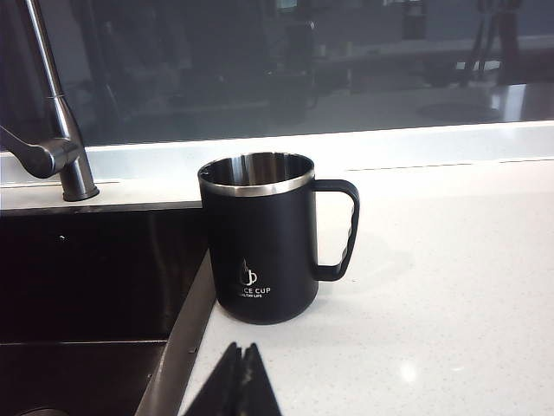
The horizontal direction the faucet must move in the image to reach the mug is right.
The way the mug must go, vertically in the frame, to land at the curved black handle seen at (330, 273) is down.
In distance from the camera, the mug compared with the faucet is closer.
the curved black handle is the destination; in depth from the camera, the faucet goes closer
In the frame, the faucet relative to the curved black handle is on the left.
